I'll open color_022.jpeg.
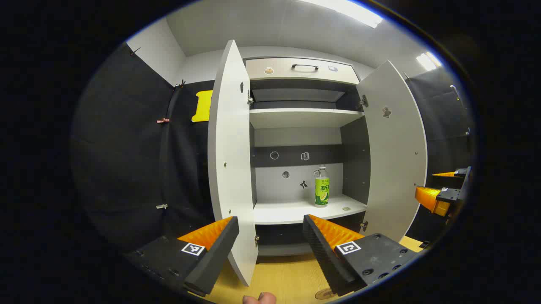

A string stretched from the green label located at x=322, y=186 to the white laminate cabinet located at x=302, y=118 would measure 13.8 inches.
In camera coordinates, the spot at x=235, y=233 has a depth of 4.8 inches.
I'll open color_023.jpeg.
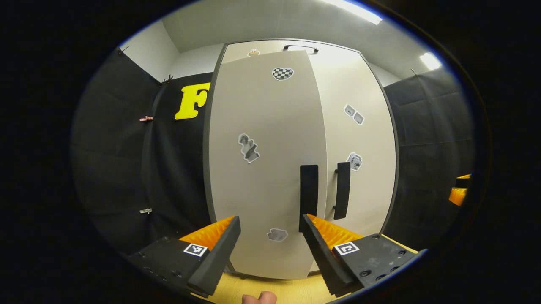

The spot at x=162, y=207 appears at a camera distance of 25.1 inches.
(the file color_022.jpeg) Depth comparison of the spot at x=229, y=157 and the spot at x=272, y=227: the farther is the spot at x=272, y=227.
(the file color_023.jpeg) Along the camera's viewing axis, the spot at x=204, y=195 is 28.9 inches out.
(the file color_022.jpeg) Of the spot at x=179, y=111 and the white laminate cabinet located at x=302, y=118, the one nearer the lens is the white laminate cabinet located at x=302, y=118.
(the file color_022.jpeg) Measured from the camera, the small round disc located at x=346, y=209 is 18.4 inches away.
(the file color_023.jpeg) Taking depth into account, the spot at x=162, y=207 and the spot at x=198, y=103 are 33.5 inches apart.
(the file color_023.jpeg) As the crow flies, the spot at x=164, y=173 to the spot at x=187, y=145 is 10.8 inches.
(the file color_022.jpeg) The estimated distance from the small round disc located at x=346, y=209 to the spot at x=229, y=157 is 20.6 inches.
